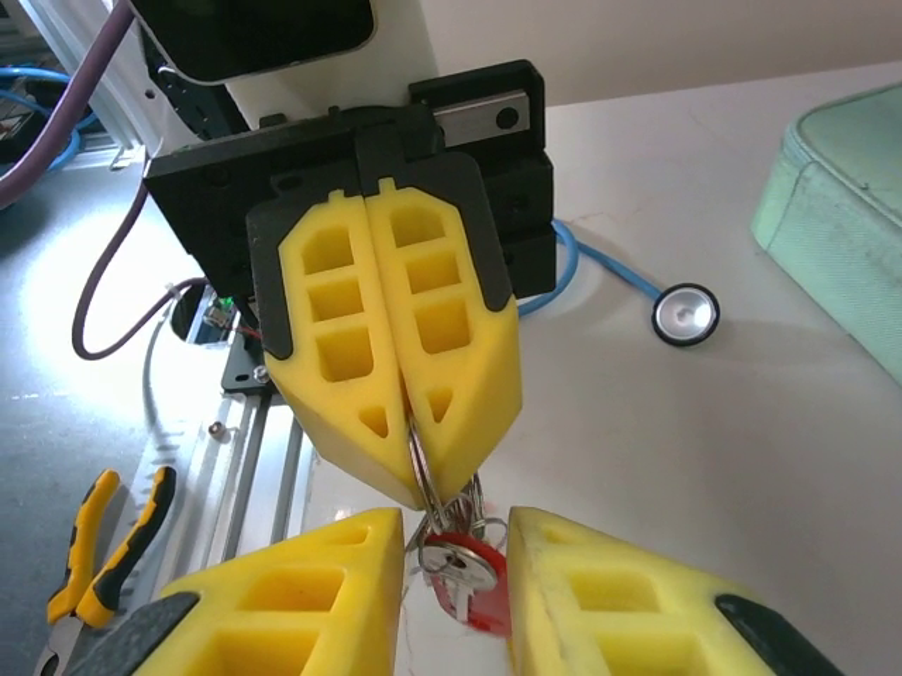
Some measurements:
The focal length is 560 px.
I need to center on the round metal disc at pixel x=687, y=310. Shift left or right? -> right
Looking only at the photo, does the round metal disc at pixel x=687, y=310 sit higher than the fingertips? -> yes
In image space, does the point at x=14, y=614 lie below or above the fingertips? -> below
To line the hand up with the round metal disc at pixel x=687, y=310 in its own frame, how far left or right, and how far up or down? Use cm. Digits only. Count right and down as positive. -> (16, 8)
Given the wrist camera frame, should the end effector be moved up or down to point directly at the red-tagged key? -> down
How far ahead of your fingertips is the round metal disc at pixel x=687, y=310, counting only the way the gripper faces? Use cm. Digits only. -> 29
